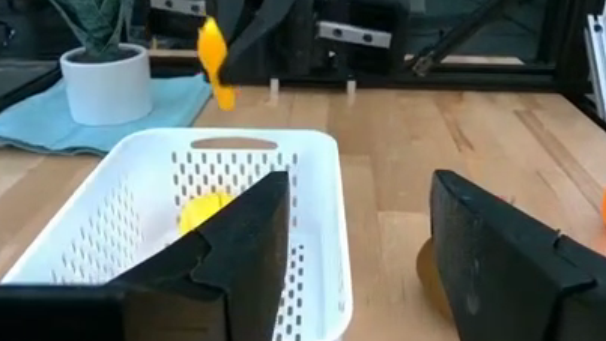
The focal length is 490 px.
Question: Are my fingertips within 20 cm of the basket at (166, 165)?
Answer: no

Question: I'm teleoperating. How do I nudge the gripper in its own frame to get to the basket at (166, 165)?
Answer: 11.9 cm left, 10.0 cm down, 21.5 cm forward

